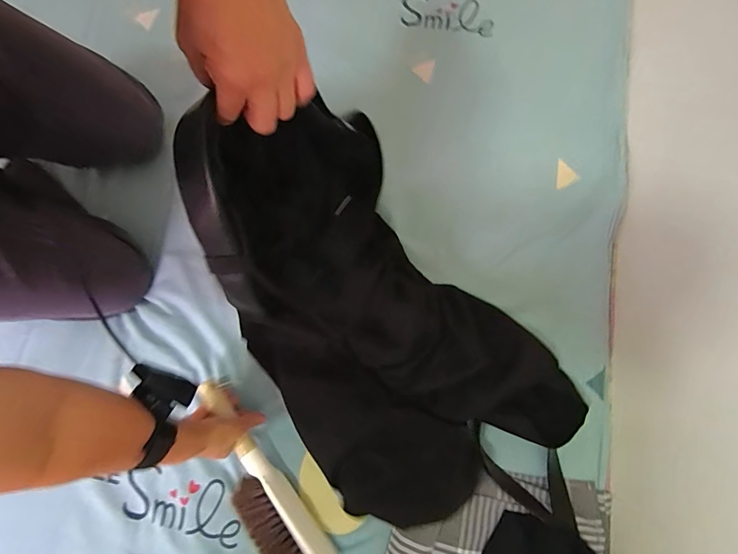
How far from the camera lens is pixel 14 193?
52.7cm

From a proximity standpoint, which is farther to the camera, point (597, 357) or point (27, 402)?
point (597, 357)

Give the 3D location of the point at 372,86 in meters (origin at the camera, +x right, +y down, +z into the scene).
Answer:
(0.007, -0.356, 0.739)

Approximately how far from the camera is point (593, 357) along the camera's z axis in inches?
23.20

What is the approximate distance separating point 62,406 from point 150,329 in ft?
1.174

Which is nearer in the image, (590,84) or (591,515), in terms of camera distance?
(591,515)

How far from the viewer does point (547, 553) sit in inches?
20.43

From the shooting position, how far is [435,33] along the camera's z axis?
76.0 cm

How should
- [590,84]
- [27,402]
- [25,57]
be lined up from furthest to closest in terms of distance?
[590,84] > [25,57] > [27,402]

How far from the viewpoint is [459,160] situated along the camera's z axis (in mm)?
713

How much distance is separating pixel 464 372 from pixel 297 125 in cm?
36.3

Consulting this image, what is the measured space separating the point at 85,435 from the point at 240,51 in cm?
32.0

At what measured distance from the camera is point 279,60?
0.881 feet

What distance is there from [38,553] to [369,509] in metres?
0.494

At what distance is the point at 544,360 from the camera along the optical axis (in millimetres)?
539

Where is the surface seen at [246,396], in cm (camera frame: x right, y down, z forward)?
(-18.9, 18.5, 60.9)

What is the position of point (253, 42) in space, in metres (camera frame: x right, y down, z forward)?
(-0.075, -0.153, 0.257)

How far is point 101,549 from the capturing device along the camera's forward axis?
0.569m

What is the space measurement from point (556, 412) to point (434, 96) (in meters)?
0.575

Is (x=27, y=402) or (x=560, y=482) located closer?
(x=27, y=402)

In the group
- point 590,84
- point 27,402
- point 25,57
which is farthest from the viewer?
point 590,84

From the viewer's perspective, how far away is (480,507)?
551 millimetres

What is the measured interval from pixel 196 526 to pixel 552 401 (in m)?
0.537
